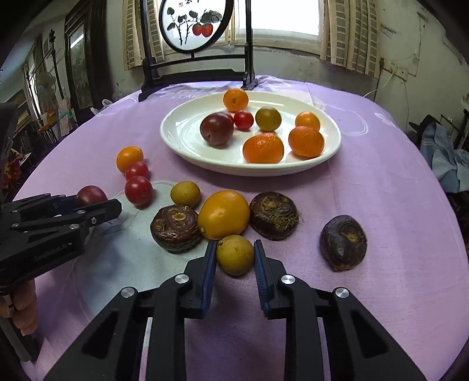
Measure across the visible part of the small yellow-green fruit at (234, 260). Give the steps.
Physical span ≈ 2.9 cm
Opposite edges: (233, 277), (236, 234)
Apparent span = √((236 − 233)² + (277 − 234)²) = 43 px
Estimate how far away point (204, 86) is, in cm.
46.8
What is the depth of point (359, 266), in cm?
11.7
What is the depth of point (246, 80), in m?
0.387
